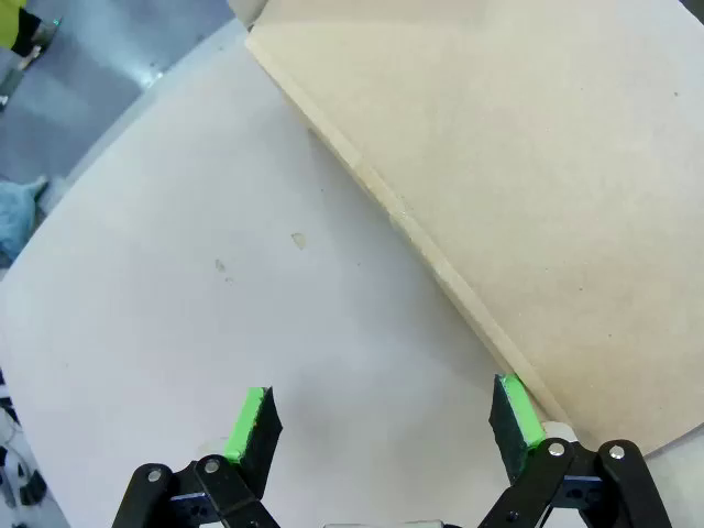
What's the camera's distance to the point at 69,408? 282 millimetres, roughly.
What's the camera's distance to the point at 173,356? 264 millimetres, roughly.
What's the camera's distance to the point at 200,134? 277 millimetres, roughly.
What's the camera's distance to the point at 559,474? 83 millimetres, roughly.
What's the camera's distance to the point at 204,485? 87 millimetres, roughly.
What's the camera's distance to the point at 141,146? 288 millimetres, roughly.
